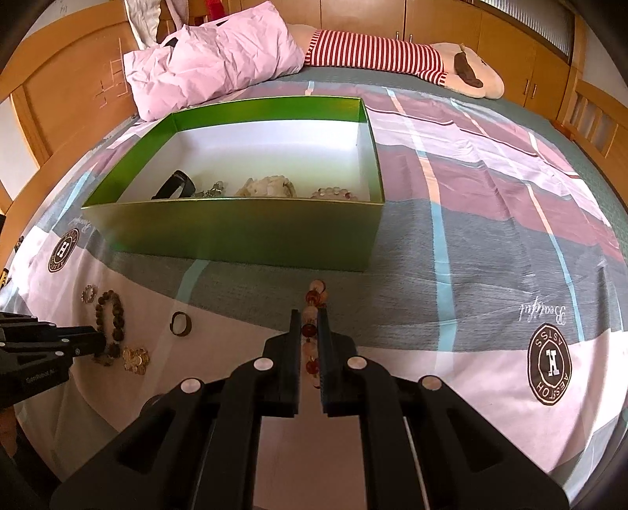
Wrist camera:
The camera sees the spot at pixel <500, 310> at a depth of 15.9 cm.
The photo places the spot at pixel <313, 182> at a depth of 25.8 cm.
Relative to the camera, the spot at pixel <369, 170> sits at a depth of 19.2 cm.
The distance from the camera to the spot at pixel <163, 102> is 43.0 cm.
The segment joining the spot at pixel <163, 102> and the spot at pixel <349, 398> has a length of 67.5 cm.
The nearer to the camera, of the spot at pixel <264, 116> and the spot at pixel <295, 443>, is the spot at pixel <295, 443>.
